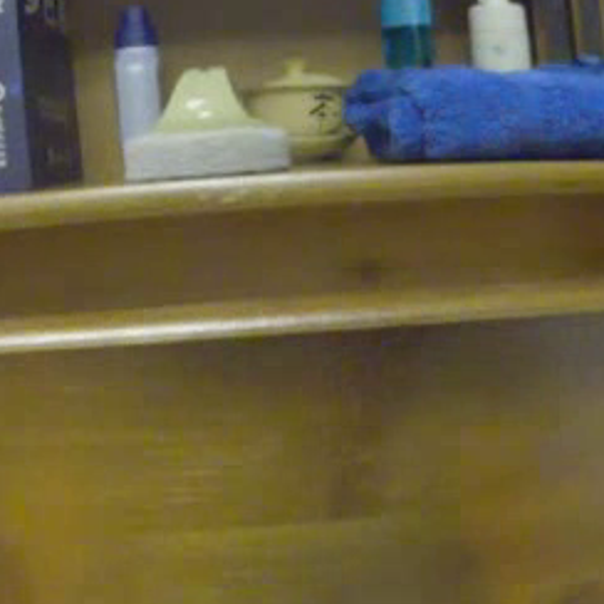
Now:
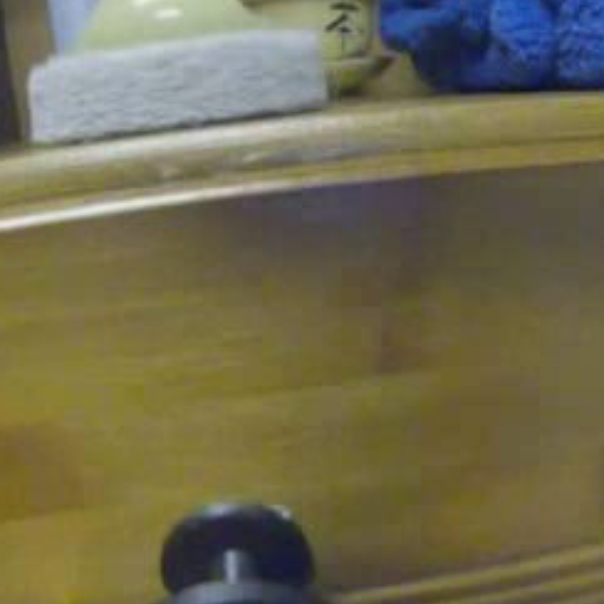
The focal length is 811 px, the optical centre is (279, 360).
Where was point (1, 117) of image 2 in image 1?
[73, 159]
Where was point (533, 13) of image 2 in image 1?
[410, 117]
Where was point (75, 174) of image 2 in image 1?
[158, 198]
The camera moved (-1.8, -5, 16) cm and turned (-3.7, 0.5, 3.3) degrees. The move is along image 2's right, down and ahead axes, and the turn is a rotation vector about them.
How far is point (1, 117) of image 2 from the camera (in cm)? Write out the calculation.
In image 1: (73, 159)
Lens distortion: too large to triangulate
Estimated depth ≈ 41.6 cm
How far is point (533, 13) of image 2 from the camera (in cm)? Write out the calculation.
In image 1: (410, 117)
Lens distortion: too large to triangulate
Estimated depth ≈ 18.8 cm
